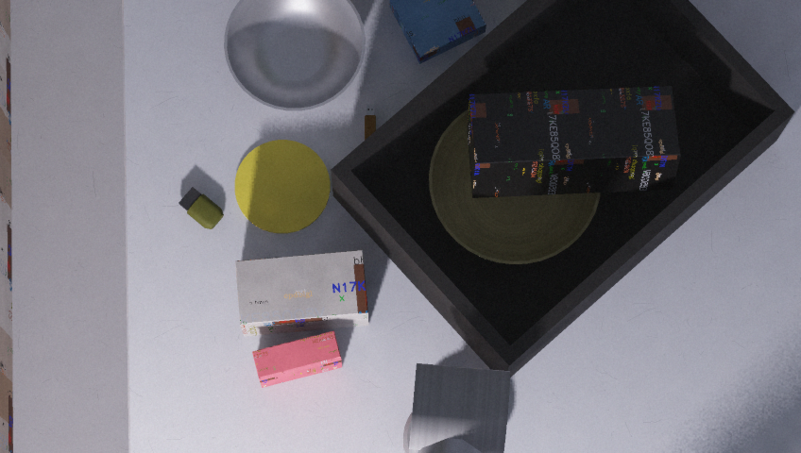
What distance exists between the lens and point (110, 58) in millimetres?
3412

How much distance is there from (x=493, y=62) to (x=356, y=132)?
6.34 inches

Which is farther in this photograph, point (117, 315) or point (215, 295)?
point (117, 315)

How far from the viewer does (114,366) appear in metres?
3.327

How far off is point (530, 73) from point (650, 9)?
14.0 cm

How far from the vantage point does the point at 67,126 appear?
3393mm

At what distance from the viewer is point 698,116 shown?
2619 millimetres

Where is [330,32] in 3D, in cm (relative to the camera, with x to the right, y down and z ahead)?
(-7.3, -20.1, 263.0)

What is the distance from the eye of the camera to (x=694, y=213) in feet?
8.531

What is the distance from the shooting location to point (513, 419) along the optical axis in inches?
100.63

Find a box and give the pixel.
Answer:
[298,359]

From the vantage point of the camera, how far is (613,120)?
2485 mm

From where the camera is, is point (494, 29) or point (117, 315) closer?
point (494, 29)

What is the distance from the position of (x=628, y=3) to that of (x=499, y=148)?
274 millimetres

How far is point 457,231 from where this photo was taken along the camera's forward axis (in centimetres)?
256.4

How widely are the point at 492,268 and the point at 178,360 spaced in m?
0.331

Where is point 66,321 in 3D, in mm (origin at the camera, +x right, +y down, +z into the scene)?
(-439, 125, 3339)

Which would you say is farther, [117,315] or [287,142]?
[117,315]
